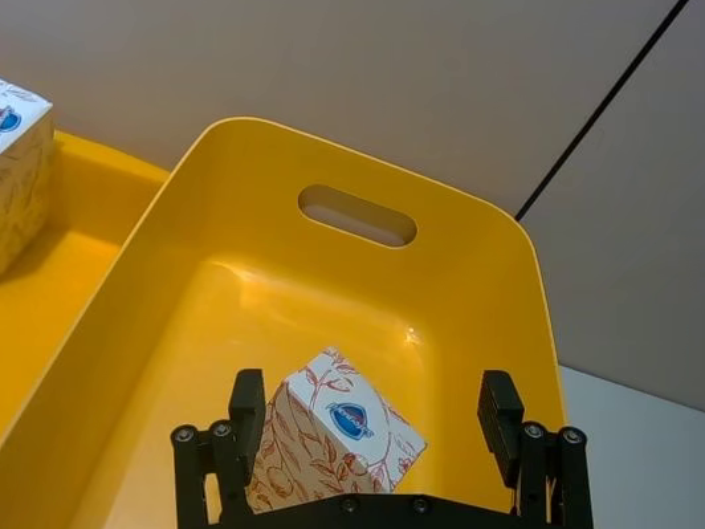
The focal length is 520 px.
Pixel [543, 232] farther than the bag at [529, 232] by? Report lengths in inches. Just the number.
No bag in this image.
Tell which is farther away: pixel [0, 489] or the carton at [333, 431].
carton at [333, 431]
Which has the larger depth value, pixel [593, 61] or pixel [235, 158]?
pixel [235, 158]
